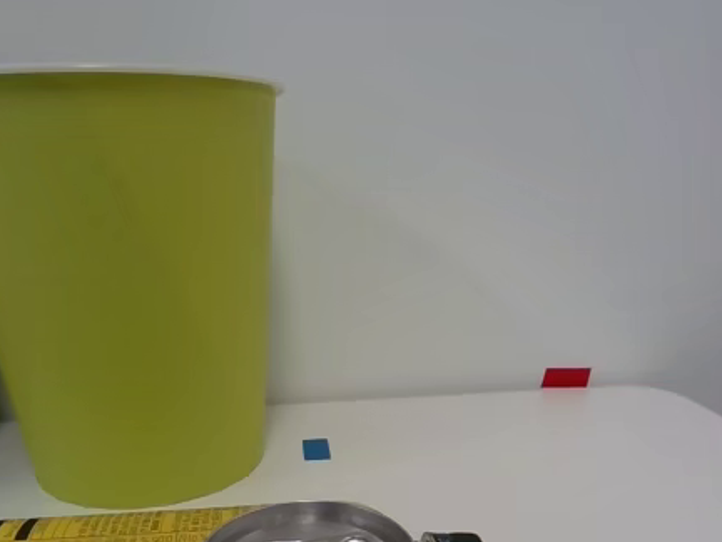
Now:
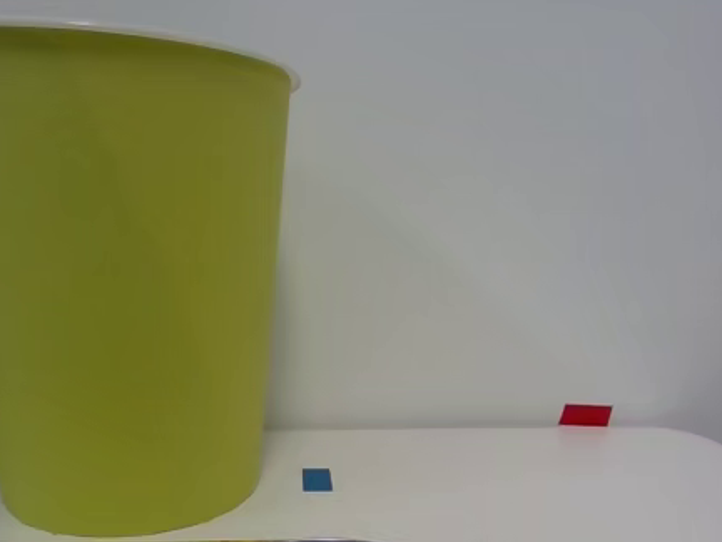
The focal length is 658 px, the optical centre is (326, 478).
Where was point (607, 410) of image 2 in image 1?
[586, 372]
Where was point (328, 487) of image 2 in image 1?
[326, 456]
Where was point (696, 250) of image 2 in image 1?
[664, 217]
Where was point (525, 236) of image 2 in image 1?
[502, 213]
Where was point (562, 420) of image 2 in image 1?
[543, 383]
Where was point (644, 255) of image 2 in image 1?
[615, 224]
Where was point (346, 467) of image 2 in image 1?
[342, 436]
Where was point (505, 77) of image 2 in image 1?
[477, 64]
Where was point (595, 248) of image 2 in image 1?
[569, 220]
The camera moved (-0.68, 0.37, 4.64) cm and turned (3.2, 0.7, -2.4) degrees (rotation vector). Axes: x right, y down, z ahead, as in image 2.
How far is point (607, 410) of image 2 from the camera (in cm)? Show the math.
Match in image 1: (586, 372)
Lens distortion: small
Without the rotation = (586, 372) rotated by (-3.2, -0.7, 2.4) degrees = (578, 420)
Shift in x = 578 − 607 = -29 px
Pixels from centre = 578 − 326 = 252 px
Depth = (focal length × move right − pixels from centre × move ahead) / shift = (658 × (-0.68) − 252 × 4.64) / (-29) = (-447.44 − 1169.28) / (-29) = -1616.72 / (-29) = 55.7 cm
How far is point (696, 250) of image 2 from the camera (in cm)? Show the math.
Match in image 1: (664, 217)
Lens distortion: small
Without the rotation = (664, 217) rotated by (-3.2, -0.7, 2.4) degrees = (657, 274)
Shift in x = 657 − 696 = -39 px
Pixels from centre = 657 − 326 = 331 px
Depth = (focal length × move right − pixels from centre × move ahead) / shift = (658 × (-0.68) − 331 × 4.64) / (-39) = (-447.44 − 1535.84) / (-39) = -1983.28 / (-39) = 50.9 cm
